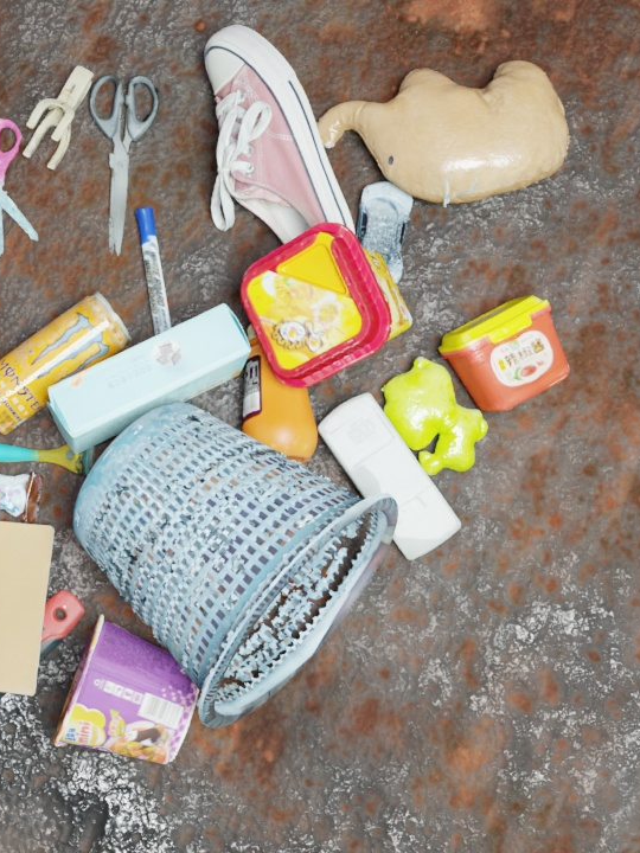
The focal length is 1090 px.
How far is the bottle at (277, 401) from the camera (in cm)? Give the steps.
Edge pixels: (252, 329), (306, 462)
Actual size ≈ 12.7 cm
Apparent size = sqrt((306 - 252)^2 + (462 - 329)^2) = 144 px
Distance from the camera = focal length * actual size / apparent size = 1090 * 12.7 / 144 = 96.1 cm
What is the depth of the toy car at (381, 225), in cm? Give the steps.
Edge pixels: (408, 194), (394, 282)
Actual size ≈ 8.2 cm
Apparent size = sqrt((408 - 394)^2 + (282 - 194)^2) = 89 px
Distance from the camera = focal length * actual size / apparent size = 1090 * 8.2 / 89 = 100.4 cm
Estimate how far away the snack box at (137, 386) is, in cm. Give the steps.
Edge pixels: (56, 424), (245, 332)
Actual size ≈ 18.2 cm
Apparent size = sqrt((245 - 56)^2 + (424 - 332)^2) = 210 px
Distance from the camera = focal length * actual size / apparent size = 1090 * 18.2 / 210 = 94.5 cm
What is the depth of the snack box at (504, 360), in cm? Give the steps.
Edge pixels: (446, 360), (549, 304)
Actual size ≈ 10.3 cm
Apparent size = sqrt((549 - 446)^2 + (360 - 304)^2) = 117 px
Distance from the camera = focal length * actual size / apparent size = 1090 * 10.3 / 117 = 96.0 cm
